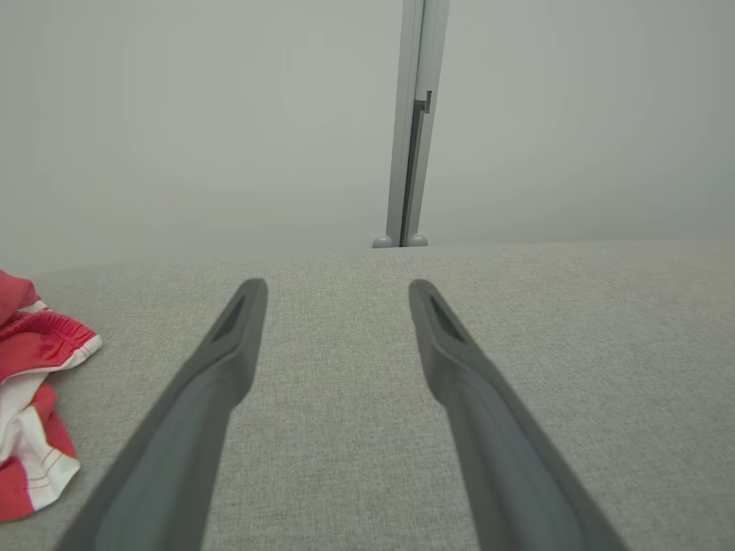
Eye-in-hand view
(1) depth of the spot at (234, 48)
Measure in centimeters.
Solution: 52 cm or so.
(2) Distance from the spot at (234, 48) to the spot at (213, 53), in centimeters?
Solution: Around 3 cm, point to point.
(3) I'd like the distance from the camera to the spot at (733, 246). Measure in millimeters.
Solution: 483 mm.
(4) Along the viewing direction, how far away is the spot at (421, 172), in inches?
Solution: Somewhere near 27 in.
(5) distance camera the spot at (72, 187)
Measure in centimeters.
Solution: The camera is 59 cm from the spot at (72, 187).
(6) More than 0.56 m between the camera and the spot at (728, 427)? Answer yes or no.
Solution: No
